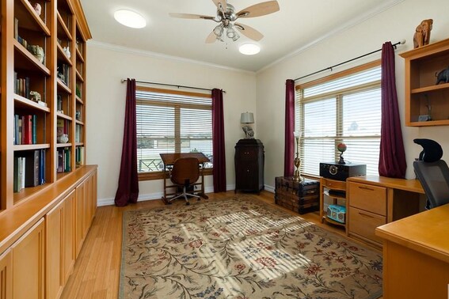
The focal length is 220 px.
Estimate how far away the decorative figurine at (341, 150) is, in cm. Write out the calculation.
Opposite edges: (341, 142), (341, 164)
Actual span ≈ 30.4 cm
Span in pixels = 164 − 142 = 22 px
Distance from the camera = focal length × actual span / span in pixels = 220 × 30.4 / 22 = 304.0 cm
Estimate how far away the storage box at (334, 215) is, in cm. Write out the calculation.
Opposite edges: (337, 204), (337, 222)
Actual span ≈ 24.0 cm
Span in pixels = 222 − 204 = 18 px
Distance from the camera = focal length × actual span / span in pixels = 220 × 24.0 / 18 = 293.3 cm
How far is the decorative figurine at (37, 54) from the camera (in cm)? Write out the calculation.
Opposite edges: (28, 45), (44, 59)
Actual span ≈ 17.4 cm
Span in pixels = √((44 − 28)² + (59 − 45)²) = 21 px
Distance from the camera = focal length × actual span / span in pixels = 220 × 17.4 / 21 = 182.3 cm
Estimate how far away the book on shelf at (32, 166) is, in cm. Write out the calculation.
Opposite edges: (32, 150), (32, 186)
Actual span ≈ 27.5 cm
Span in pixels = 186 − 150 = 36 px
Distance from the camera = focal length × actual span / span in pixels = 220 × 27.5 / 36 = 168.1 cm
